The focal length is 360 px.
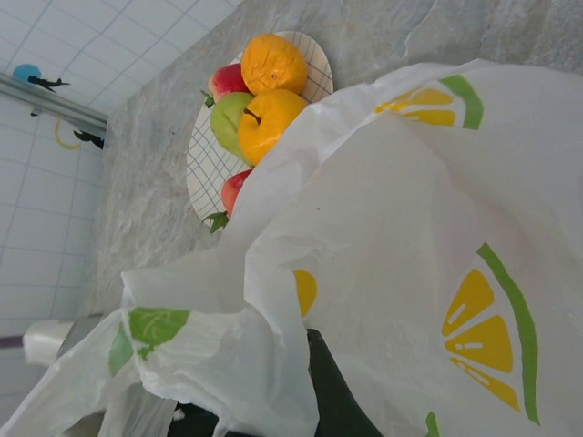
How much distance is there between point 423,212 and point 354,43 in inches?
9.73

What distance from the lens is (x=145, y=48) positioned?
2.137 feet

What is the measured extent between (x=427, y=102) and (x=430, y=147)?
0.086 ft

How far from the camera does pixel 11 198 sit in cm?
70.7

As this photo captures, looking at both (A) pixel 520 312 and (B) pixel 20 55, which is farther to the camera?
(B) pixel 20 55

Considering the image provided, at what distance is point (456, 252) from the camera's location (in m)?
0.203

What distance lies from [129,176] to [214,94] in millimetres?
333

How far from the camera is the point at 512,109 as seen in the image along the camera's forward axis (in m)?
0.209

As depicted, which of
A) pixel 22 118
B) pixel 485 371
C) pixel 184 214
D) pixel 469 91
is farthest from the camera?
pixel 22 118

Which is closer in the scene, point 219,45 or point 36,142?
point 219,45

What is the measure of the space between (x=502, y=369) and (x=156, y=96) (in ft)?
2.257

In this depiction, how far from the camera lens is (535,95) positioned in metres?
0.208

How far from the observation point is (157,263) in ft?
1.757

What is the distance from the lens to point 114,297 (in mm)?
606

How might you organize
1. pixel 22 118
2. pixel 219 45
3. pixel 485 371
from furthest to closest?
1. pixel 22 118
2. pixel 219 45
3. pixel 485 371

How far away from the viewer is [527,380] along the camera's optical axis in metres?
0.188

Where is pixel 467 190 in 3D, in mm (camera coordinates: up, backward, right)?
(17, -212, 103)

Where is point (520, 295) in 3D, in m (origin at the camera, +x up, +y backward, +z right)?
(-0.043, -0.199, 0.127)

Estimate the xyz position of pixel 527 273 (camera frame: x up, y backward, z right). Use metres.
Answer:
(-0.031, -0.200, 0.132)

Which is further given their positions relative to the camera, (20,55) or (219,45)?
(20,55)

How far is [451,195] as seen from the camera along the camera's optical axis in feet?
0.682

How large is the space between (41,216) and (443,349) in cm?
83.0
